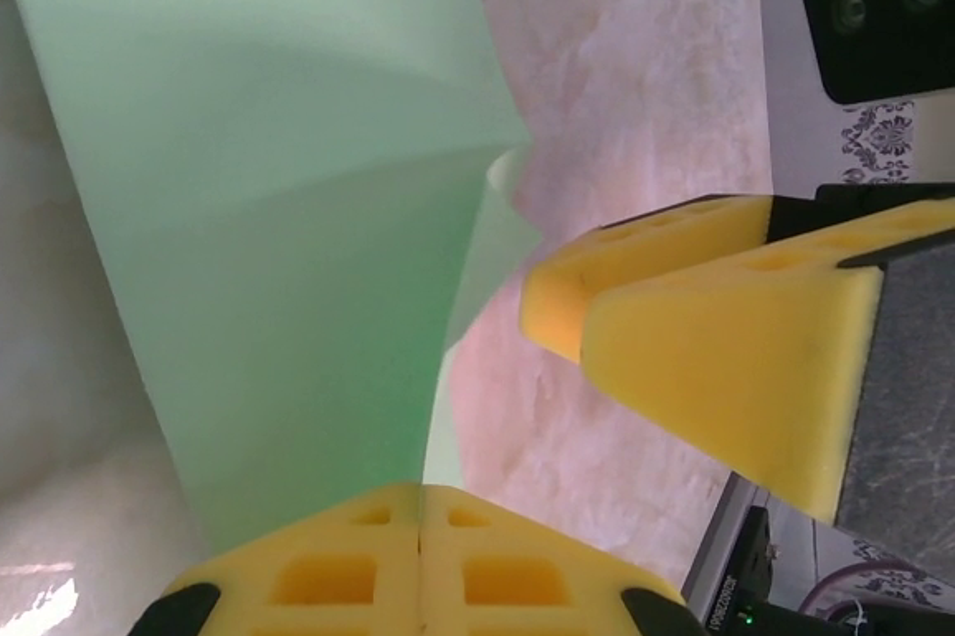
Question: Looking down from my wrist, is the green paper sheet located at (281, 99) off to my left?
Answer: yes

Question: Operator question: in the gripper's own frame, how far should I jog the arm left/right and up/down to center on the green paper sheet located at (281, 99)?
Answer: 2.8 centimeters left / 4.7 centimeters up

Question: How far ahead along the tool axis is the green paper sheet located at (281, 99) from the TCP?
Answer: 6.4 centimeters

